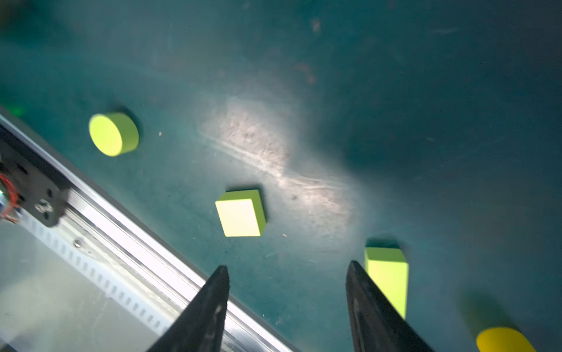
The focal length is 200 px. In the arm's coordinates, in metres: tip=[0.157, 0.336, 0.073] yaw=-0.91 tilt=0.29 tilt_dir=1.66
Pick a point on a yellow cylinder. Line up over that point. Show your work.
Yellow cylinder: at (496, 339)
Going straight down, the gripper lands at: (299, 208)
Error right in the picture ≈ 0.142 m
Error up in the picture ≈ -0.076 m
Picture right, in the arm's axes = (cos(yaw), sin(yaw)) = (cos(-0.91), sin(-0.91)) = (0.614, -0.790)
Picture up, in the arm's axes = (-sin(yaw), cos(yaw)) = (0.790, 0.614)
Move = error right · picture right + error up · picture up = 0.142 · (0.614, -0.790) + (-0.076) · (0.790, 0.614) = (0.027, -0.159) m
New position = tip + move = (0.157, 0.336) + (0.027, -0.159) = (0.184, 0.177) m
Distance to move = √(0.027² + (-0.159)²) = 0.161 m
Lined up to begin with (within 0.02 m)? 0.161 ≥ 0.02, so no
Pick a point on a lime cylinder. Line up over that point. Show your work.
Lime cylinder: at (114, 132)
Going straight down, the gripper lands at: (299, 208)
Error right in the picture ≈ -0.140 m
Error up in the picture ≈ 0.051 m
Picture right, in the arm's axes = (cos(yaw), sin(yaw)) = (cos(-0.91), sin(-0.91)) = (0.614, -0.790)
Picture up, in the arm's axes = (-sin(yaw), cos(yaw)) = (0.790, 0.614)
Move = error right · picture right + error up · picture up = -0.140 · (0.614, -0.790) + 0.051 · (0.790, 0.614) = (-0.046, 0.142) m
New position = tip + move = (0.157, 0.336) + (-0.046, 0.142) = (0.111, 0.478) m
Distance to move = √((-0.046)² + 0.142²) = 0.149 m
Lined up to begin with (within 0.02 m)? 0.149 ≥ 0.02, so no
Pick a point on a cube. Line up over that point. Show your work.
Cube: at (238, 206)
Going straight down, the gripper lands at: (299, 208)
Error right in the picture ≈ -0.042 m
Error up in the picture ≈ 0.005 m
Picture right, in the arm's axes = (cos(yaw), sin(yaw)) = (cos(-0.91), sin(-0.91)) = (0.614, -0.790)
Picture up, in the arm's axes = (-sin(yaw), cos(yaw)) = (0.790, 0.614)
Move = error right · picture right + error up · picture up = -0.042 · (0.614, -0.790) + 0.005 · (0.790, 0.614) = (-0.022, 0.036) m
New position = tip + move = (0.157, 0.336) + (-0.022, 0.036) = (0.135, 0.372) m
Distance to move = √((-0.022)² + 0.036²) = 0.042 m
Lined up to begin with (within 0.02 m)? 0.042 ≥ 0.02, so no
